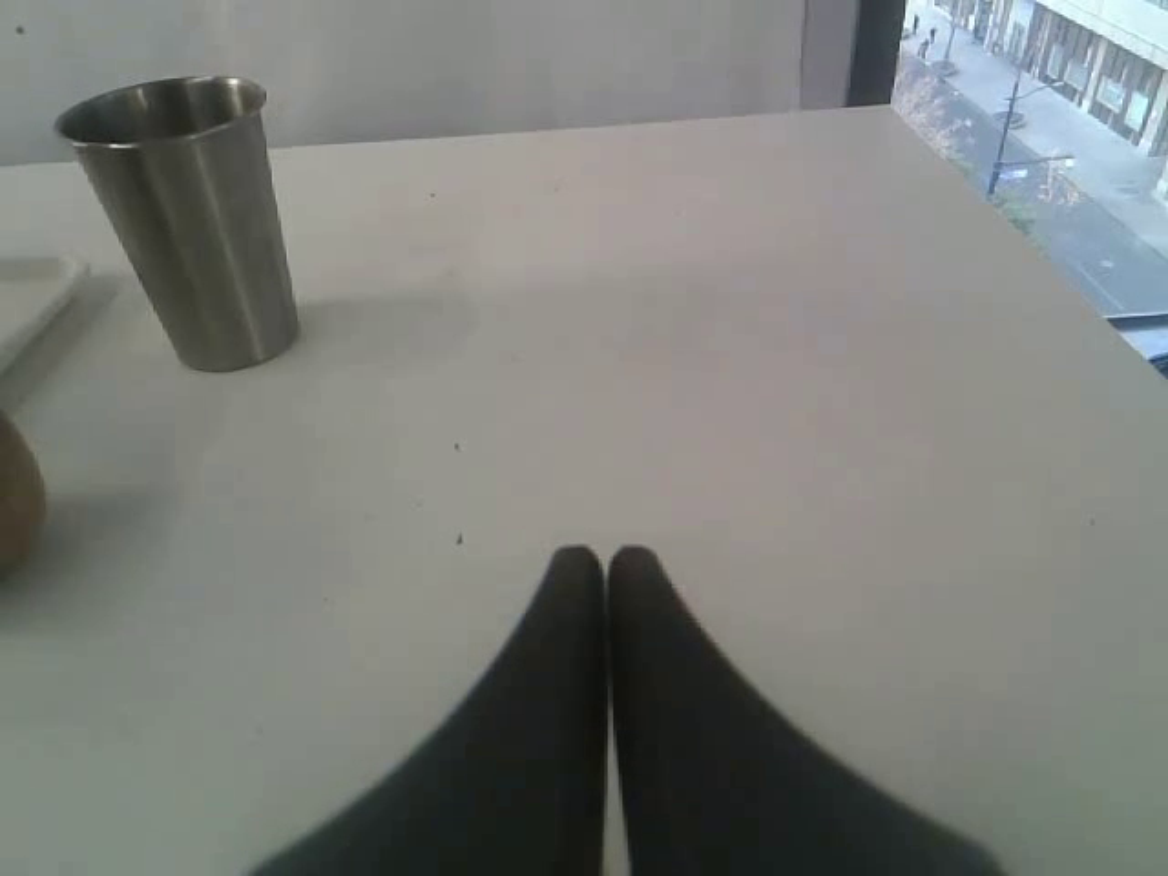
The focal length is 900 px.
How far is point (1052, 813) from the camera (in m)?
0.243
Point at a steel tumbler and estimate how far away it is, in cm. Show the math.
Location: (188, 219)
Endpoints: (156, 80), (197, 369)
Size in the image = sqrt((197 - 156)^2 + (369 - 80)^2) = 292 px
Real size ≈ 13.4 cm
Depth = focal length * real size / size in the image = 900 * 13.4 / 292 = 41.3 cm
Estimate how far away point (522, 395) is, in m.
0.416
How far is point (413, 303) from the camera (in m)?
0.492
